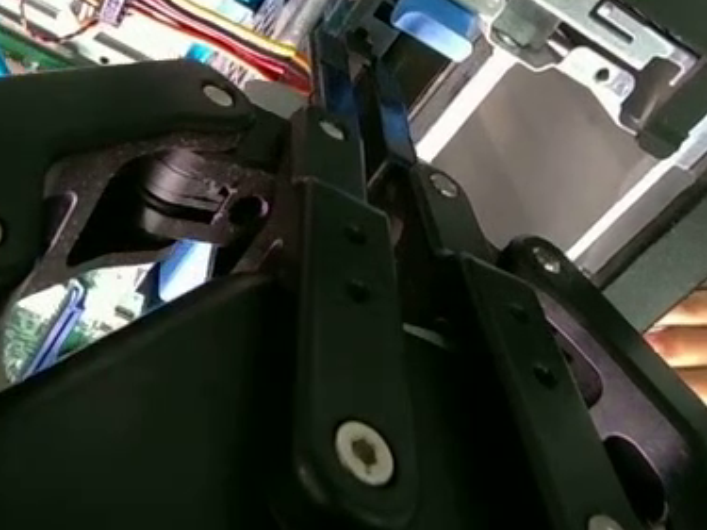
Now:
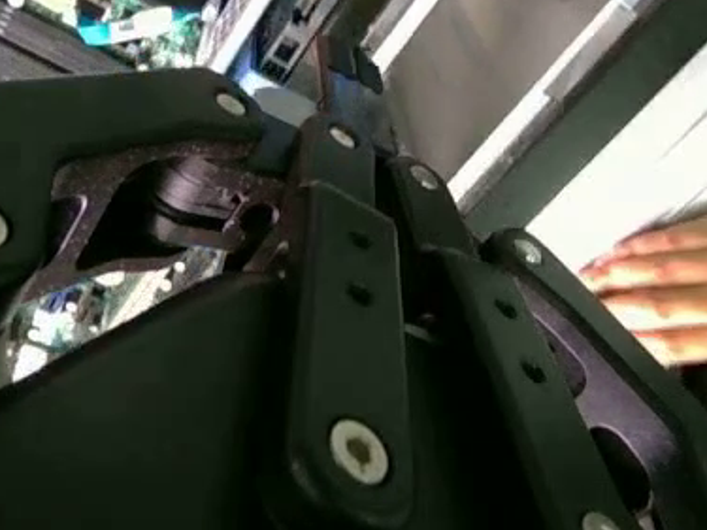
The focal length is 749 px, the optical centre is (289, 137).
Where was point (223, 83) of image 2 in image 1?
on the gripper
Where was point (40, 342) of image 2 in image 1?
hidden
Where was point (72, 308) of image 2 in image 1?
hidden
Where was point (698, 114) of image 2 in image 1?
out of view
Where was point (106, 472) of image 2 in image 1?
on the gripper
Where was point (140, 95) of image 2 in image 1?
on the gripper
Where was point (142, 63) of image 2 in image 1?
hidden
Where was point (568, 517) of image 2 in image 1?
on the gripper
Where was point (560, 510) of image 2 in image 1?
on the gripper
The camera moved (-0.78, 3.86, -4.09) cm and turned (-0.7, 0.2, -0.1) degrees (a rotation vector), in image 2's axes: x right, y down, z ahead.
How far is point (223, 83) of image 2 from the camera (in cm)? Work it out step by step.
Match in image 1: it moves with the camera, so can't triangulate
Depth: about 11.9 cm
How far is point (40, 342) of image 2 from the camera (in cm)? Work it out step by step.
Match in image 1: hidden, so can't triangulate
Depth: about 47.1 cm
